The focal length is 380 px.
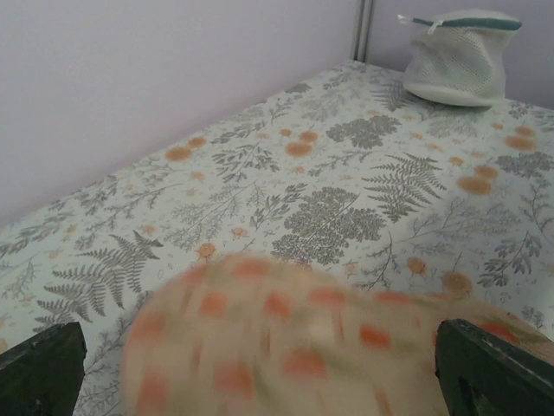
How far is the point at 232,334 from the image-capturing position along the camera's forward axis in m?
0.31

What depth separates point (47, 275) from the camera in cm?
37.9

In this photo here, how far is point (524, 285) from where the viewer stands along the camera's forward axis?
0.38 meters

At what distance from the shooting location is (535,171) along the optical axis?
521mm

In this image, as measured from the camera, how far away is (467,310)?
331 mm

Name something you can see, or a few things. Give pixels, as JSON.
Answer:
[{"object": "peach-pink printed mesh pouch", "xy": [299, 347]}]

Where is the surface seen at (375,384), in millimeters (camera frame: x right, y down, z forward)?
(72, 130, 280)

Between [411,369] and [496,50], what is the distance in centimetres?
52.0

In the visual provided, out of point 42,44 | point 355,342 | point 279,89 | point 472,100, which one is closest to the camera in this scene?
point 355,342

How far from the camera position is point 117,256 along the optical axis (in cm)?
40.0

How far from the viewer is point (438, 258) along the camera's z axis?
40.0 cm

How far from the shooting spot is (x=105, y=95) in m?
0.47

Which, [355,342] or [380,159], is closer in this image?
[355,342]

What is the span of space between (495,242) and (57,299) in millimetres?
462

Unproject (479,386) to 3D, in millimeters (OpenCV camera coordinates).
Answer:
(42, 37, 80)

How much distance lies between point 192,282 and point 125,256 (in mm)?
111

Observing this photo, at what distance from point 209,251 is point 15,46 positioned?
0.30 m

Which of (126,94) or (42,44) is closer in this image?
(42,44)
